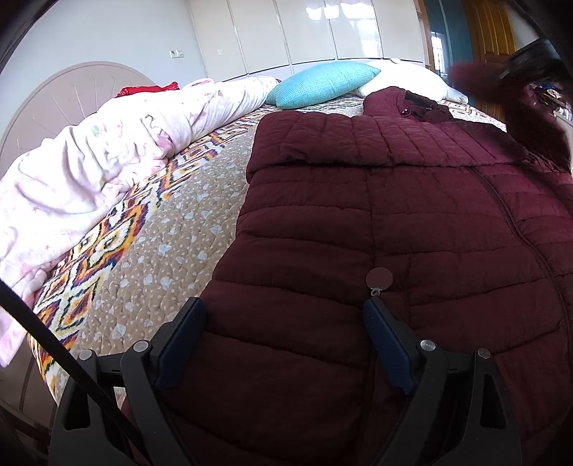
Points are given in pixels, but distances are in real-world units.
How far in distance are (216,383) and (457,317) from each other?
0.391ft

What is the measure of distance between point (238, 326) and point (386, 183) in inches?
6.24

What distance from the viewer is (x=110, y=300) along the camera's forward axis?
0.531 feet

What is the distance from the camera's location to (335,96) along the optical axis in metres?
0.70

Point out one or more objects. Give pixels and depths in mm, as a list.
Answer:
- turquoise pillow (322, 84): 635 mm
- pink-white duvet (107, 158): 373 mm
- maroon quilted puffer jacket (394, 215): 142 mm
- patterned bedspread (161, 229): 231 mm
- white pillow (412, 79): 578 mm

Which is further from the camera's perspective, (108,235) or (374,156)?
(108,235)

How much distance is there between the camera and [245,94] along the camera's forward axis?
0.75 metres

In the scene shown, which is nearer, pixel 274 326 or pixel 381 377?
pixel 381 377

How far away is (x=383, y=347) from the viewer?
0.256ft

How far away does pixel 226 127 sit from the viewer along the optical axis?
70.4 cm

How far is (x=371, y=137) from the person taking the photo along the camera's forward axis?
0.21m

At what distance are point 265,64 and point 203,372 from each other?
223.6 centimetres

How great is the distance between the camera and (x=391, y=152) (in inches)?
7.32

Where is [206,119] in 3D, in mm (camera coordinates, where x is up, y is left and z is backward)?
(388, 256, -609)

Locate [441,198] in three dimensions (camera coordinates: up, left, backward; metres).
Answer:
(0.033, -0.128, -0.146)

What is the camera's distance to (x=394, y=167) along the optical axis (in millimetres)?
186

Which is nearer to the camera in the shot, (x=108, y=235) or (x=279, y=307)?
(x=279, y=307)

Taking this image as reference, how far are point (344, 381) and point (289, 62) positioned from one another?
2.19 m
